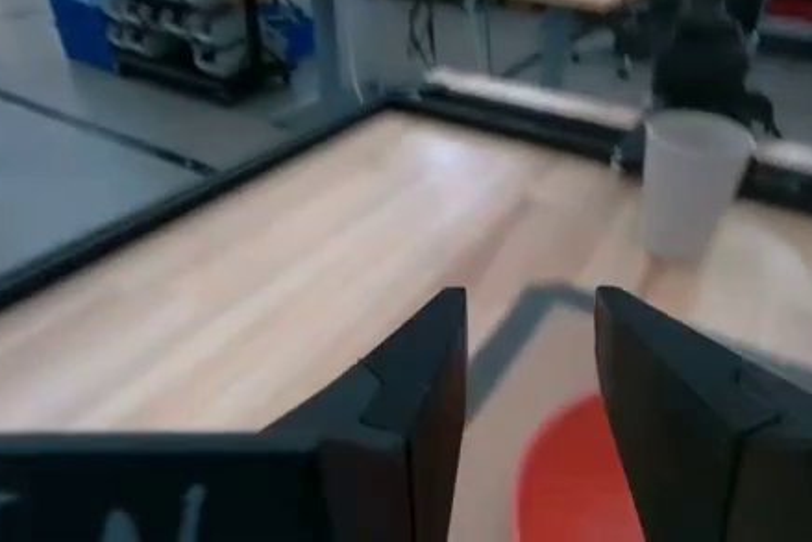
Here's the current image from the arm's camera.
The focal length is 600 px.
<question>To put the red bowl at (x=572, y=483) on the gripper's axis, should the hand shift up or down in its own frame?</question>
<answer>down</answer>
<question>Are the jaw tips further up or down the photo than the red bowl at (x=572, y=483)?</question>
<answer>up</answer>
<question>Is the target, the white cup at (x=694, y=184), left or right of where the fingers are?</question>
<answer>right</answer>
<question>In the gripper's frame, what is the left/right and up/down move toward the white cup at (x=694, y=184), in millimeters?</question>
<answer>right: 156, down: 81</answer>
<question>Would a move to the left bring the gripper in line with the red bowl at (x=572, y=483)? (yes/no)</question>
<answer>no</answer>
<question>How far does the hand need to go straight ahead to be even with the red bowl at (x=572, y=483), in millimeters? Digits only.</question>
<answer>131</answer>
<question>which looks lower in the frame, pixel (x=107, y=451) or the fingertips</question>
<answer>pixel (x=107, y=451)</answer>
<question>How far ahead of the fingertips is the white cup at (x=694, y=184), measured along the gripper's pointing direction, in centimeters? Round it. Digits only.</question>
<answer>35</answer>
